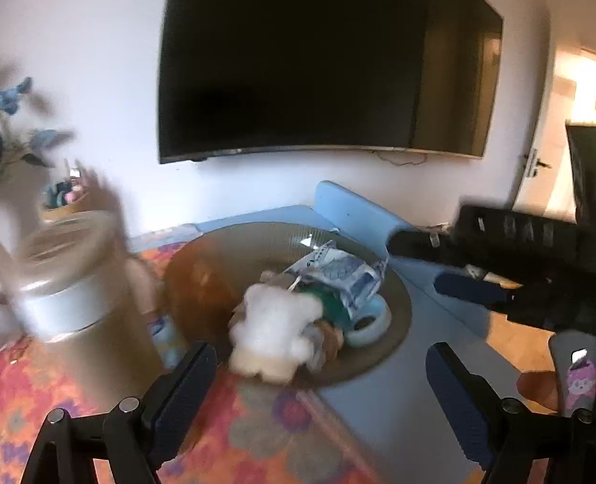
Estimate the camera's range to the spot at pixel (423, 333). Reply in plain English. About 34.7 cm.
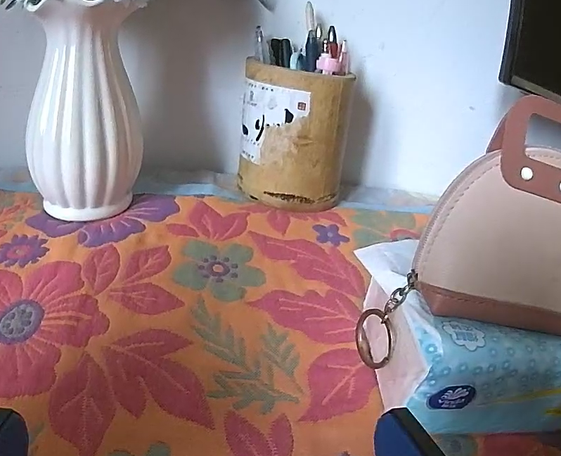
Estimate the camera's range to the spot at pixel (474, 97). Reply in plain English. About 44.0 cm.
